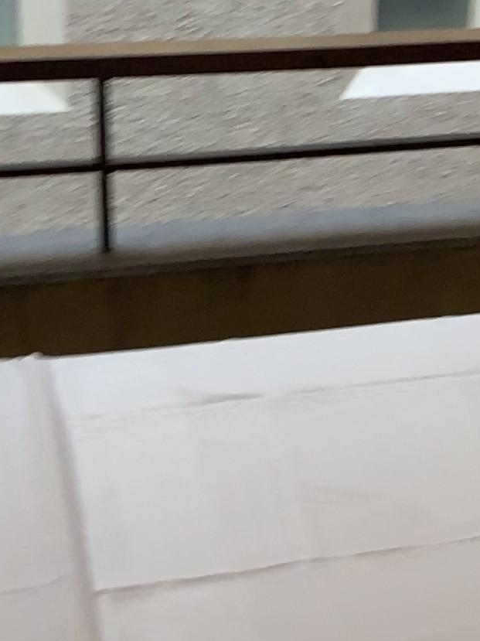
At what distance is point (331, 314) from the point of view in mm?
2661

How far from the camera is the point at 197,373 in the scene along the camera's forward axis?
1.62 metres

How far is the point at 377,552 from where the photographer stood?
1.30 m

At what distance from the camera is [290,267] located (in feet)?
8.93

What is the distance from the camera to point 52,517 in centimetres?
134

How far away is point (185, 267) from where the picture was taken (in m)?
2.63

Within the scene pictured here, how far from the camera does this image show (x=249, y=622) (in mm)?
1204

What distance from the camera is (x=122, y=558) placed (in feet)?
4.21

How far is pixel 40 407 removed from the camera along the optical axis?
1537mm
